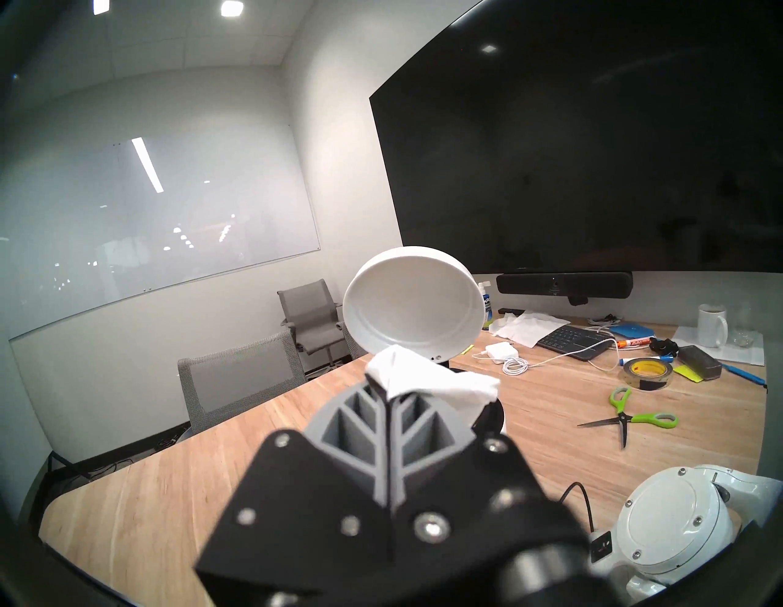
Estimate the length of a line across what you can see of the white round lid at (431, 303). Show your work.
Real size ≈ 16.8 cm
Endpoints: (344, 293), (483, 310)
Size in pixels = √((483 - 344)² + (310 - 293)²) = 140 px
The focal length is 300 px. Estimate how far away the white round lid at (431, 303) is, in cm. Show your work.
Depth = focal length · real size / size in pixels = 300 · 16.8 / 140 = 36.0 cm
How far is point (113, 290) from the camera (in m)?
1.944
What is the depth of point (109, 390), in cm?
192.3
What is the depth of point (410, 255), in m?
0.318
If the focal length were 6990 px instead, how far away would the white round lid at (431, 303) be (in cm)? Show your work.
Depth = focal length · real size / size in pixels = 6990 · 16.8 / 140 = 838.8 cm
